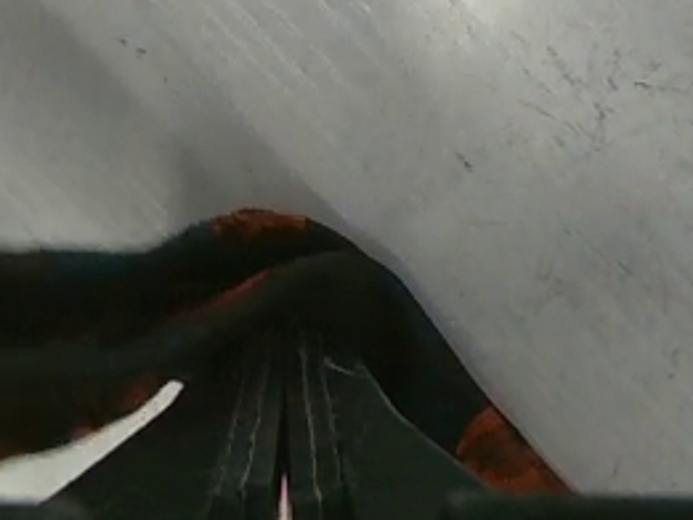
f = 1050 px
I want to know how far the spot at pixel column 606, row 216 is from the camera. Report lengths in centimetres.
13.4 centimeters
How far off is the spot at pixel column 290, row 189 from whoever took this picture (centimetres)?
14.7 centimeters
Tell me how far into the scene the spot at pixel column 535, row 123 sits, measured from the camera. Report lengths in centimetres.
13.1 centimeters
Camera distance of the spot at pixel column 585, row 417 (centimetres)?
14.7 centimeters
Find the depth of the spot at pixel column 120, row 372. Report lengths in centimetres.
12.1 centimeters
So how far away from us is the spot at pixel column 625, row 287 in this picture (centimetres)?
13.7 centimeters
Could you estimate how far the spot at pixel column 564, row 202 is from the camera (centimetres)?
13.5 centimeters
